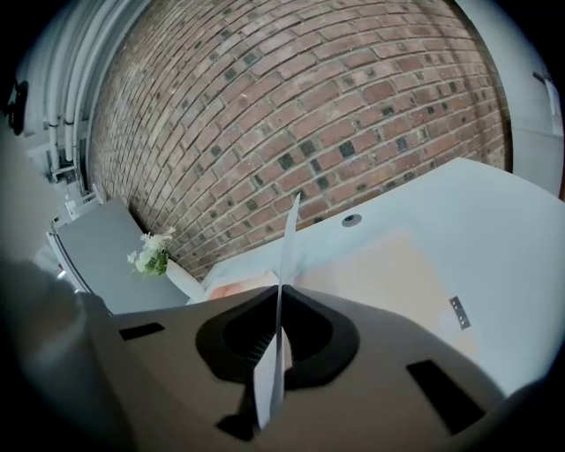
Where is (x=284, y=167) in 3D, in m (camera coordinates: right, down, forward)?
(0.005, -0.174, 0.407)

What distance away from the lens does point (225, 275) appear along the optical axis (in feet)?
1.71

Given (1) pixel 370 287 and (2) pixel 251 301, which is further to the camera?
(1) pixel 370 287

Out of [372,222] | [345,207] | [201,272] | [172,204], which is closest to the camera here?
[372,222]

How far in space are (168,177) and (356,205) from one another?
810mm

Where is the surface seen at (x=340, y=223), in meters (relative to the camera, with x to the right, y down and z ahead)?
(0.173, 0.006, 0.384)

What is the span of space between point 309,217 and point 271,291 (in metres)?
0.40

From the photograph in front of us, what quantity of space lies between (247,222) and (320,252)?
326 millimetres

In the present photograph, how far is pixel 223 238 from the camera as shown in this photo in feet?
1.99

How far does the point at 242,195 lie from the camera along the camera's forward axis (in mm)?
481

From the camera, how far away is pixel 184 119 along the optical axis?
0.36 metres

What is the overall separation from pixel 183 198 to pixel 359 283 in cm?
72.2

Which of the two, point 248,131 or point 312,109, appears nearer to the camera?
point 312,109

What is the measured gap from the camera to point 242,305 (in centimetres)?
6.9

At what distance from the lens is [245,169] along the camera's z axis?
432mm

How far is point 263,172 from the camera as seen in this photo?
0.43 meters

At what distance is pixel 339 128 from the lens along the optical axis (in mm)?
323
